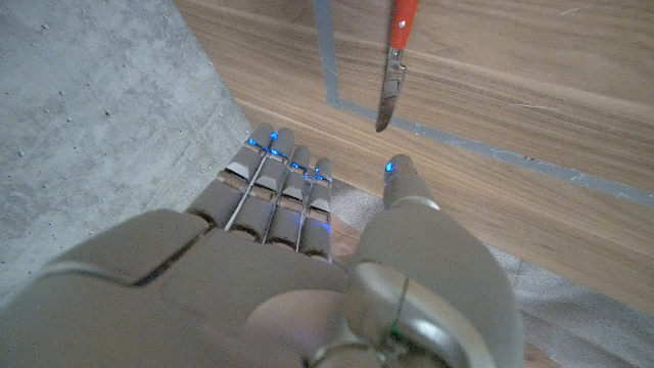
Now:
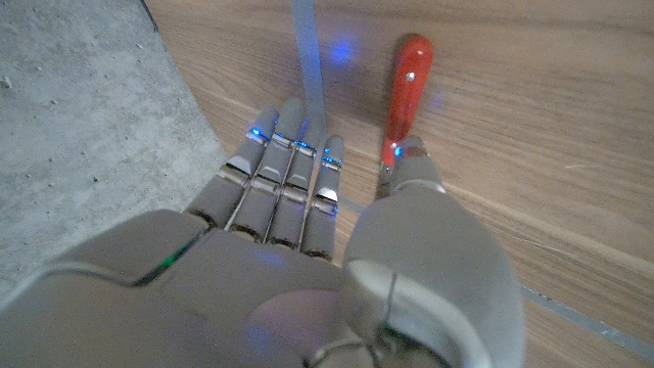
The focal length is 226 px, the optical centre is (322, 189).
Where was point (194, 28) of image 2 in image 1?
out of view
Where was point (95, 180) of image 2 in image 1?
[107, 113]
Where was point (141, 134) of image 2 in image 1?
[137, 61]
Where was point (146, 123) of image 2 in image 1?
[139, 47]
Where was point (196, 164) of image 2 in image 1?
[196, 93]
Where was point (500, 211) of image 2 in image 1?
[497, 78]
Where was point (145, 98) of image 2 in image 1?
[132, 18]
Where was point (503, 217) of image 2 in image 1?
[500, 84]
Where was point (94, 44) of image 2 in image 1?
out of view
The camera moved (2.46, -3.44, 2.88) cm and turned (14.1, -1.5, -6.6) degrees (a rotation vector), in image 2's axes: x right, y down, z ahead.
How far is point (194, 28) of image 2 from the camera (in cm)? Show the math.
Match in image 1: out of view, so can't triangulate
Depth by eye ≈ 22.7 cm
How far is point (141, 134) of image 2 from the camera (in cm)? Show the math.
Match in image 1: (137, 61)
Lens distortion: small, but non-square pixels can throw off triangulation
Depth by eye ≈ 30.0 cm
